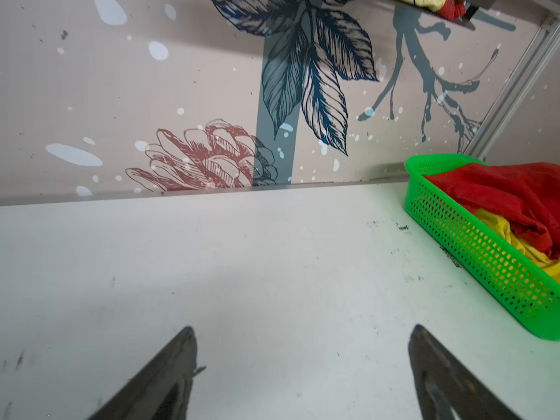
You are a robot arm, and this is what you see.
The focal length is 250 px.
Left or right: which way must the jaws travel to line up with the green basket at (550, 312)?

right

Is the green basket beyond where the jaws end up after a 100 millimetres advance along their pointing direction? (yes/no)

yes

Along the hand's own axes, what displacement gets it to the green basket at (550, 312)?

338 millimetres right / 193 millimetres down / 165 millimetres forward

